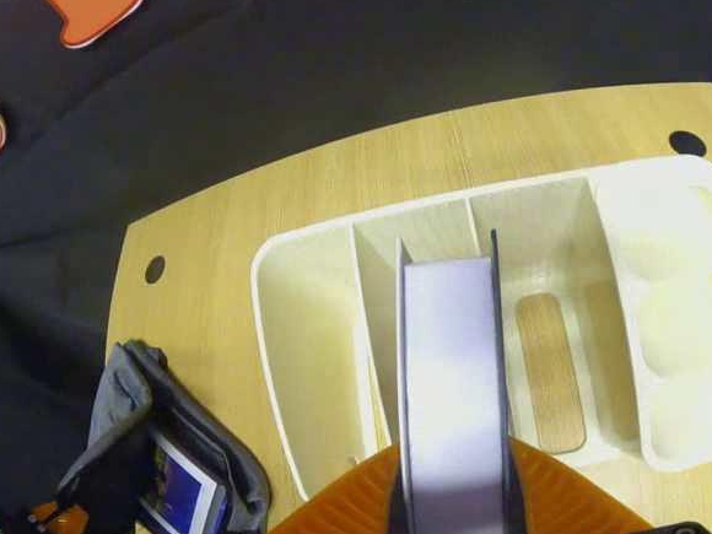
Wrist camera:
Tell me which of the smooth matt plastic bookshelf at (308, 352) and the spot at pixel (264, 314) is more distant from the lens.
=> the smooth matt plastic bookshelf at (308, 352)
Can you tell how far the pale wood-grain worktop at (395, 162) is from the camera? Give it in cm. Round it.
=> 52 centimeters
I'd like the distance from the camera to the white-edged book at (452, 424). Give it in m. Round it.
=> 0.11 meters
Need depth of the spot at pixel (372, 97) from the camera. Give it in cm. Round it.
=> 48 centimeters
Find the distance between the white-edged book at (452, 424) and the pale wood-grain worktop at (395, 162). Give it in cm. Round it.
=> 46 centimeters
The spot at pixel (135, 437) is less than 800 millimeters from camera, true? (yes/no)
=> yes
